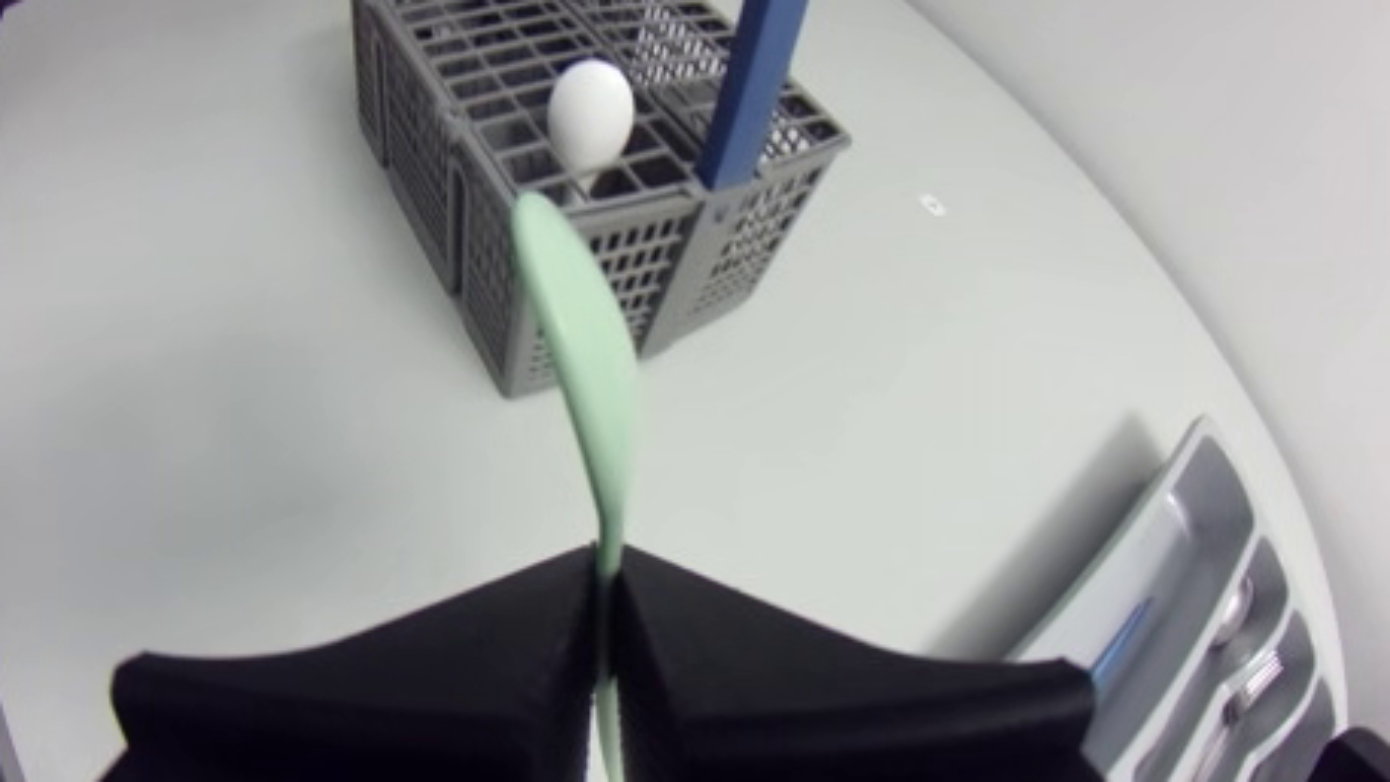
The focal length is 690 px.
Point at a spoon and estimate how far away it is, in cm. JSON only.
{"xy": [591, 104], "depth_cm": 20.1}
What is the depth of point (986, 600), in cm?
29.9
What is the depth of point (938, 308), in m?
0.391
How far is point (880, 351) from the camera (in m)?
0.364
